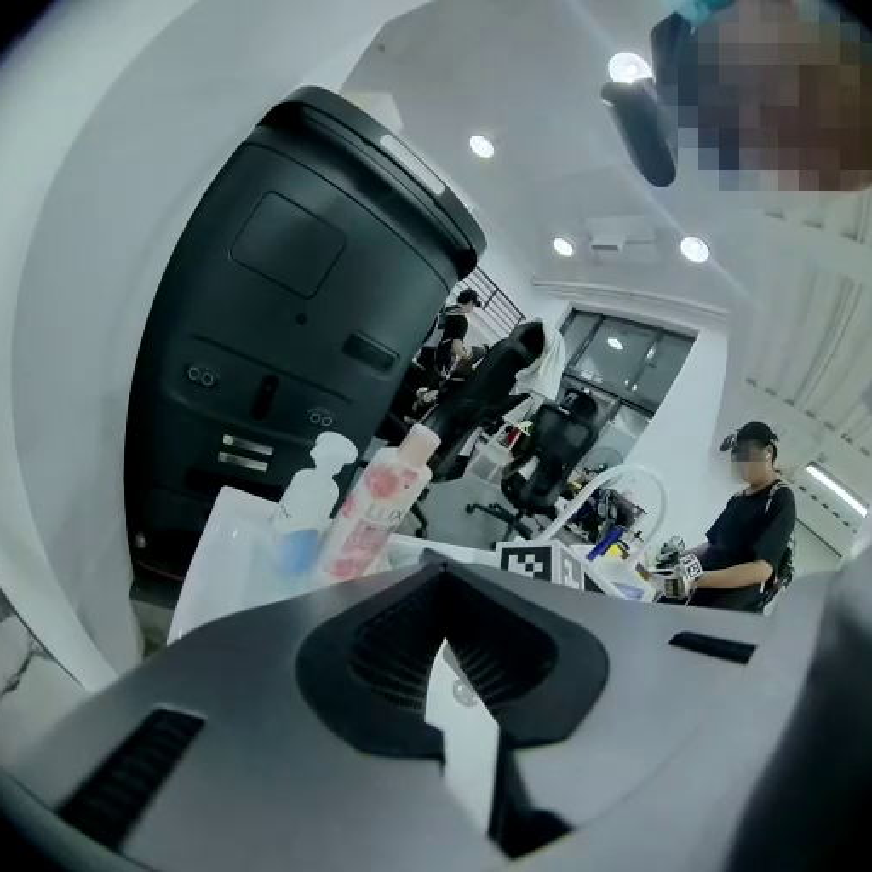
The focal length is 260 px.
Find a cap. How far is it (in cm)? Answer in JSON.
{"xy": [421, 443], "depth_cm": 23.5}
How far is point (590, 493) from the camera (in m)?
0.39
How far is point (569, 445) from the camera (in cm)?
147.5
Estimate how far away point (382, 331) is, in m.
0.46
